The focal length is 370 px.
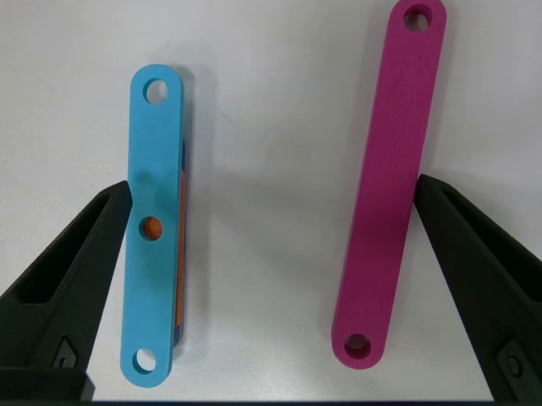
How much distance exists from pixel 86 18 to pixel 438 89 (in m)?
0.139

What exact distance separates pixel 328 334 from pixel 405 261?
0.127 ft

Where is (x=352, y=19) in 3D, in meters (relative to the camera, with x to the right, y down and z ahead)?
(0.029, -0.066, 0.134)

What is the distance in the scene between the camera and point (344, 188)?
0.135 m

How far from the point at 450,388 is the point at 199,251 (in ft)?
0.337

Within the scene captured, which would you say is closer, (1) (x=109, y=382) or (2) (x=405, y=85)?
(2) (x=405, y=85)

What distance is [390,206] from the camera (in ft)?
0.411

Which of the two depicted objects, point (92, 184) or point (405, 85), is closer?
point (405, 85)

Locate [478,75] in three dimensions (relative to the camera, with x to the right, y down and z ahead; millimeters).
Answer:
(70, -43, 129)

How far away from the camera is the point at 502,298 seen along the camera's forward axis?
0.277 ft

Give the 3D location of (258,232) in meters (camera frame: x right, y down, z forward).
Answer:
(-0.005, 0.011, 0.140)

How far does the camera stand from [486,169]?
0.130 m

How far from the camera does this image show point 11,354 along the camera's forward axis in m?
0.063

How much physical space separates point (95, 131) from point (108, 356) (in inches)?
3.72

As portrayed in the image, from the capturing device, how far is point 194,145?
14.2 centimetres

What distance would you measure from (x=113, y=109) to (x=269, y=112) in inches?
2.52

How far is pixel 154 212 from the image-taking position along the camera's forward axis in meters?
0.132

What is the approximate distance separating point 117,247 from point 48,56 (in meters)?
0.097

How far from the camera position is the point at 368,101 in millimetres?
134

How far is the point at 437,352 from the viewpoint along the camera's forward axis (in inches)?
5.22
